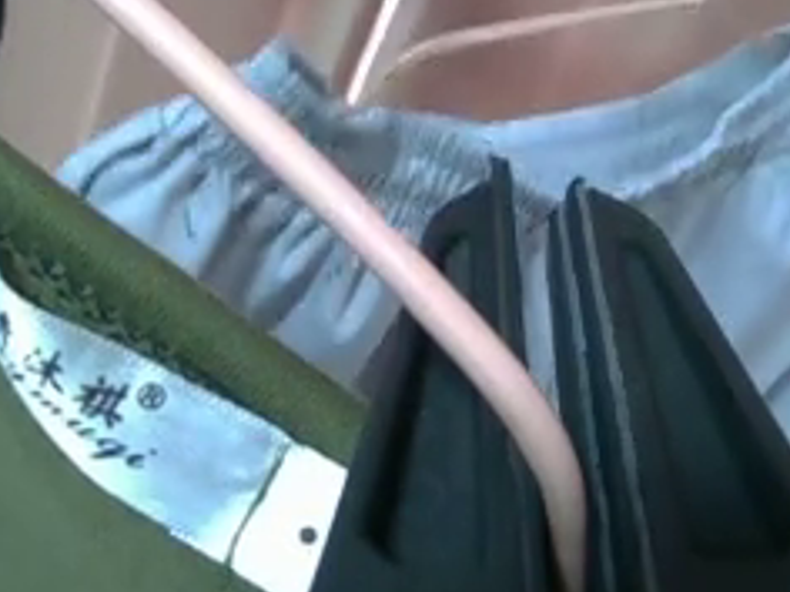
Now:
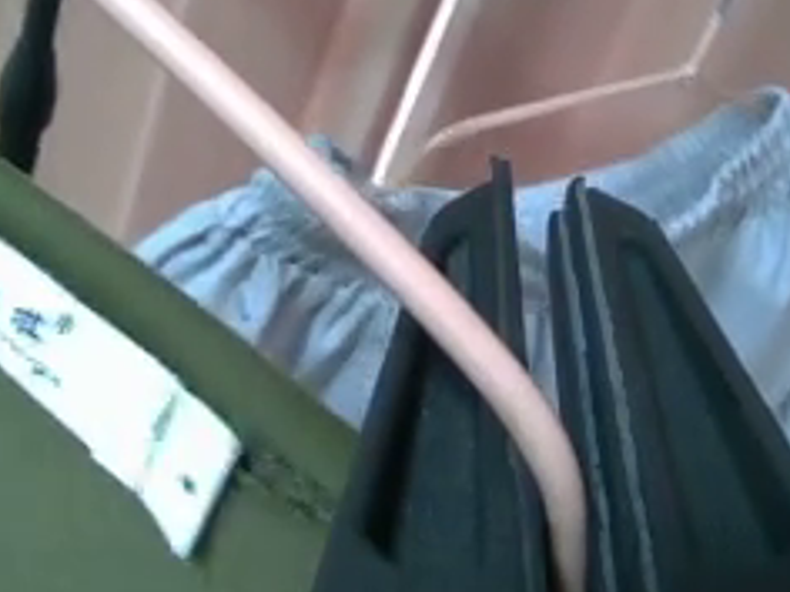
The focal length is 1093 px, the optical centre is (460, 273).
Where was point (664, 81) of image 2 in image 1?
[667, 7]
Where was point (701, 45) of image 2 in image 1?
out of view
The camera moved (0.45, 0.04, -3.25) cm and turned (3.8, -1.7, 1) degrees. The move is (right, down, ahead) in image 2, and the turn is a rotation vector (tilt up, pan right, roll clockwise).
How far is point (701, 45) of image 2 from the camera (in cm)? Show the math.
Same point in image 1: out of view, so can't triangulate
Depth ≈ 59.3 cm
